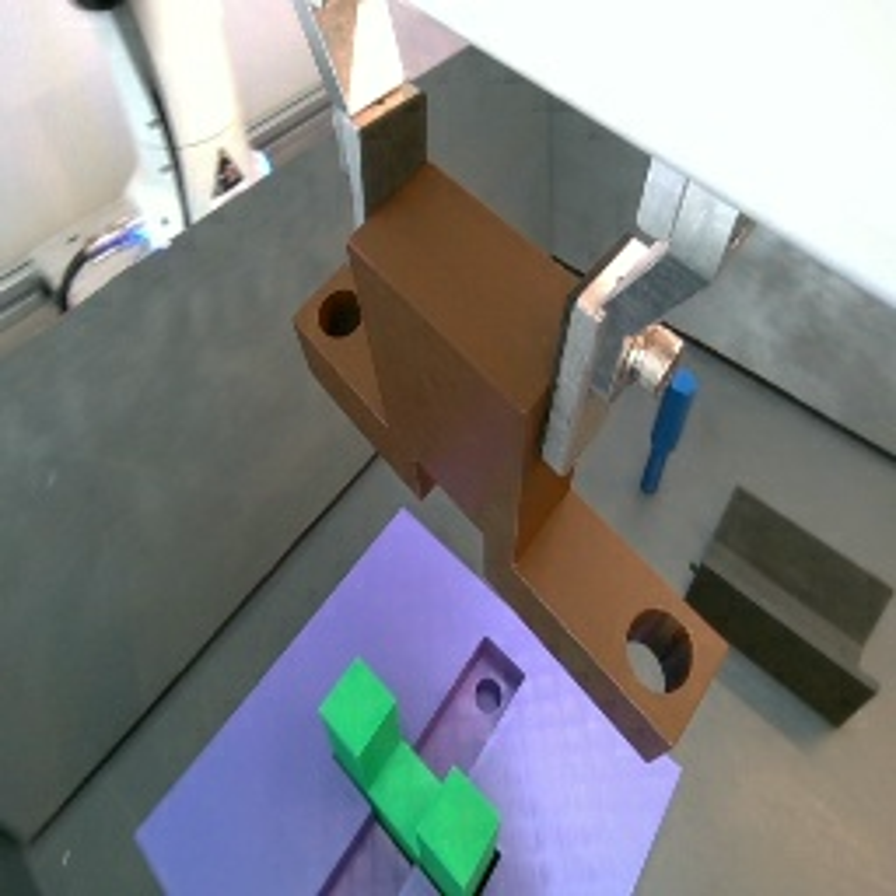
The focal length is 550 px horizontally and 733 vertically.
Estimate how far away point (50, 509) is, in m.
0.370
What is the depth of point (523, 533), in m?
0.179
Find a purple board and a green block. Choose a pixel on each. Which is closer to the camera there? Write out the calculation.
Purple board: at (267, 806), depth ≈ 32.1 cm
Green block: at (460, 834), depth ≈ 26.3 cm
Comparison: 26.3 < 32.1
Closer to the camera: green block
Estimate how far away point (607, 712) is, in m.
0.201
